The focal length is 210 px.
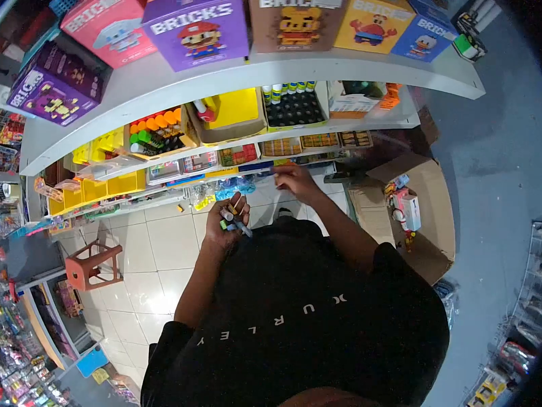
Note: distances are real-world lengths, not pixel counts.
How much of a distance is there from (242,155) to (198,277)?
17.11 inches

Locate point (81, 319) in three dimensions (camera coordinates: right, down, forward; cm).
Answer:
(-210.9, 133.1, 132.7)

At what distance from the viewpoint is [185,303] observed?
0.405 metres

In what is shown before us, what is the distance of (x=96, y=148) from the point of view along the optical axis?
0.320 m

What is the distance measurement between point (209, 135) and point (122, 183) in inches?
21.58

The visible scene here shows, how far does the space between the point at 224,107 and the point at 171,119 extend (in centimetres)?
12.4

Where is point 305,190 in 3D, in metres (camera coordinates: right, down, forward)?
(0.085, -0.032, 0.513)

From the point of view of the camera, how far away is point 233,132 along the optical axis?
41.9 cm

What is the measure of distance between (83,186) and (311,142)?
3.152 feet

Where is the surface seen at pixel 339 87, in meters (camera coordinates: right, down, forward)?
(0.121, -0.197, 0.305)

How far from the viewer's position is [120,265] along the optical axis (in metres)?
1.403

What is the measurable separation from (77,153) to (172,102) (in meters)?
0.373

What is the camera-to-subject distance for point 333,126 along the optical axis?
1.442 ft

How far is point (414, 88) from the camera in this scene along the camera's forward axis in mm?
430

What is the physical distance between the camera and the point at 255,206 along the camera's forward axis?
1392 millimetres

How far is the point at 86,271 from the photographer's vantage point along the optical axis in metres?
1.285

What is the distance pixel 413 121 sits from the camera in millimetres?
440
